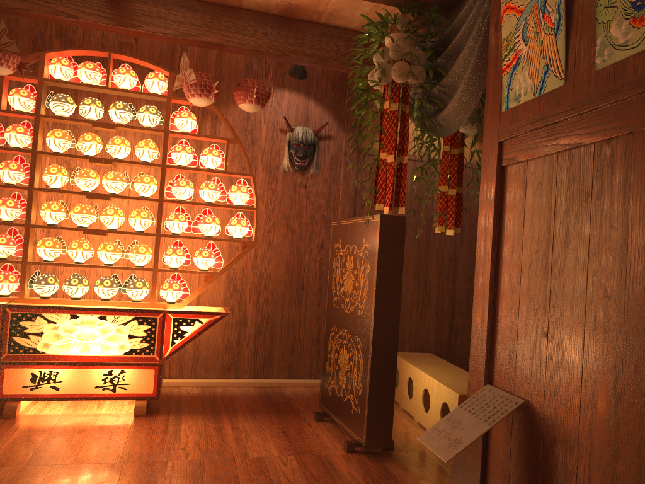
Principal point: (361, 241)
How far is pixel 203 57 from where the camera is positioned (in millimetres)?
4214

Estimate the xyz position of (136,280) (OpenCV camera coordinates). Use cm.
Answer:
(-141, 24, 349)

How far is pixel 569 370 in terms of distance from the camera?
1732 millimetres

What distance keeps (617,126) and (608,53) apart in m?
0.22

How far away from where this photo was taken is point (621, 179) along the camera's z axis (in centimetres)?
158

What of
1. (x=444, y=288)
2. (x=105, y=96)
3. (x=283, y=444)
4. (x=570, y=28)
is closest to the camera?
(x=570, y=28)

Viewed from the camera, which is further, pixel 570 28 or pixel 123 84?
pixel 123 84

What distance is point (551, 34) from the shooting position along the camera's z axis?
1.88 metres

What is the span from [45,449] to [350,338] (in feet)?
5.21

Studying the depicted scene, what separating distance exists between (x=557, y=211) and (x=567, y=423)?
2.21 feet

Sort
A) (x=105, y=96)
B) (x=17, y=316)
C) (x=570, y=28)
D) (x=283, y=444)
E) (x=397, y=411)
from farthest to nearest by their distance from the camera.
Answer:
(x=105, y=96)
(x=397, y=411)
(x=17, y=316)
(x=283, y=444)
(x=570, y=28)

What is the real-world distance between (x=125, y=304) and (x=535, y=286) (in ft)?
8.46

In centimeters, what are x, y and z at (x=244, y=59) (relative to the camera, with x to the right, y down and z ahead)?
(-90, -141, 431)

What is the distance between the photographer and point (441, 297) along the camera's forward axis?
478cm

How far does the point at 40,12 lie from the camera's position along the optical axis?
10.4 ft

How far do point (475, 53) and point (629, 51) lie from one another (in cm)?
106

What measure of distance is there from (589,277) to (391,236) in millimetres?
1330

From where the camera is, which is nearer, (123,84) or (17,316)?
(17,316)

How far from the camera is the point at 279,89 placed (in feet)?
14.4

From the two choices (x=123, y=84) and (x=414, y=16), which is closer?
(x=414, y=16)

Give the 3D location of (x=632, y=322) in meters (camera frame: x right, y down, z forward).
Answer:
(0.72, 0.21, 1.49)

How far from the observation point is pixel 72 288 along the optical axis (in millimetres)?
3358

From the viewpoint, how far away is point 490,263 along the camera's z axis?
2179 mm
